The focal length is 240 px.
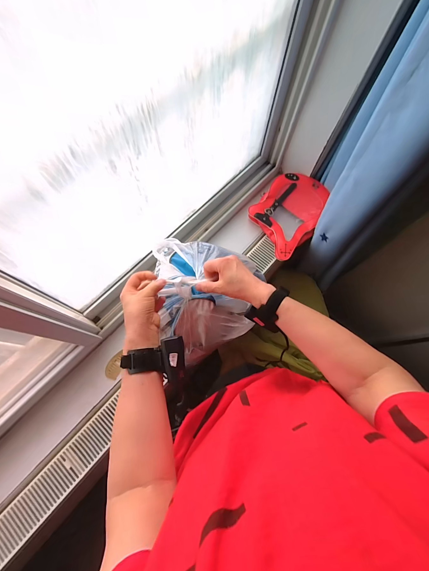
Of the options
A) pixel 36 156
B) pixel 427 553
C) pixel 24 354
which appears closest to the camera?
pixel 427 553

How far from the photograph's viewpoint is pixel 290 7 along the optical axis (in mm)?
562

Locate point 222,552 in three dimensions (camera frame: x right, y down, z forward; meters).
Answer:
(0.006, 0.184, 0.164)

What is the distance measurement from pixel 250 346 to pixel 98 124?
98.3 centimetres

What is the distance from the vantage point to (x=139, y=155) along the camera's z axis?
19.83 inches

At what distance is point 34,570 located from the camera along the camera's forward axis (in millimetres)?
902

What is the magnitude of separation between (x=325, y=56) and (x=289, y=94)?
4.87 inches

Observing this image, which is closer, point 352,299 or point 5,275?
point 5,275

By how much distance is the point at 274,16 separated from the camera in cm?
54.0

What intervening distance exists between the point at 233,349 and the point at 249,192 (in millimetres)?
743

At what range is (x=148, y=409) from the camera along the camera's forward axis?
0.352 meters

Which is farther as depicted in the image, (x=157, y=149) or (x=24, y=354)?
(x=24, y=354)

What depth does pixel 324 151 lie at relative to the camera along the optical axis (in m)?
0.847

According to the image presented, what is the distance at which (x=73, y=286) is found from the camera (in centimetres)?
65.5

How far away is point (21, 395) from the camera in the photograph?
638 millimetres

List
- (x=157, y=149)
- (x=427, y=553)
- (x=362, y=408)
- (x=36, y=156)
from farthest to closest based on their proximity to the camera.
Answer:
1. (x=157, y=149)
2. (x=36, y=156)
3. (x=362, y=408)
4. (x=427, y=553)

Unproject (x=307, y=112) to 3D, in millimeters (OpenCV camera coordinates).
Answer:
(302, -563, 783)

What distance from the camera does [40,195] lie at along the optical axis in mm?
403

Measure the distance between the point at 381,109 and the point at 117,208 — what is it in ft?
1.966

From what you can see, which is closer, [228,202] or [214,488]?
[214,488]

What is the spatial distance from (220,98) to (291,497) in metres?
0.728

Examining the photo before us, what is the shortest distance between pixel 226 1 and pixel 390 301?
1512 mm

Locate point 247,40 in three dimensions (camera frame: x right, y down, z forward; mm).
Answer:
(71, -530, 524)
